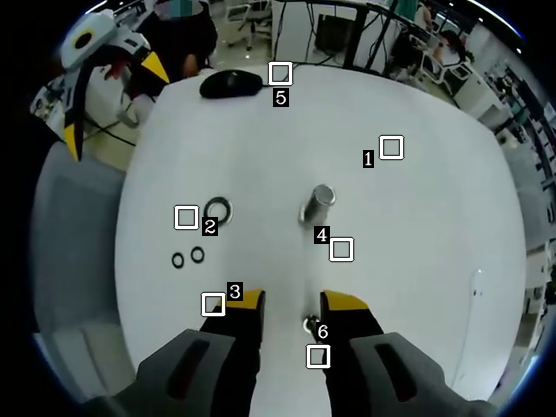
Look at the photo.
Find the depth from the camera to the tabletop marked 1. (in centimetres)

23.1 cm

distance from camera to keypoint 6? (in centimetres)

15.4 cm

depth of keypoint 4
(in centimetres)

18.9 cm

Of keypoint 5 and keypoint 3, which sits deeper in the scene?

keypoint 5

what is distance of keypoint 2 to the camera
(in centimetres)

19.5 cm

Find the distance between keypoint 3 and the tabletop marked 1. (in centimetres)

31.2 cm

